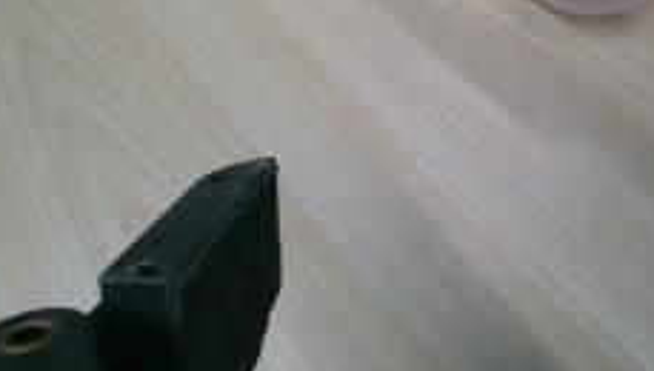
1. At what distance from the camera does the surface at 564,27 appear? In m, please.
0.166 meters.
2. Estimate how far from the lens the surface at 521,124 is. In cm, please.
15.7 centimeters.
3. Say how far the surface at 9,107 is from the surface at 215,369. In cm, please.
16.8 centimeters.
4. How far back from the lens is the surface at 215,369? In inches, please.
3.0 inches.
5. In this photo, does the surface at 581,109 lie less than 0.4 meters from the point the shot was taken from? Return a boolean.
True
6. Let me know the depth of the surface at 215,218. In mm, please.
78 millimeters.
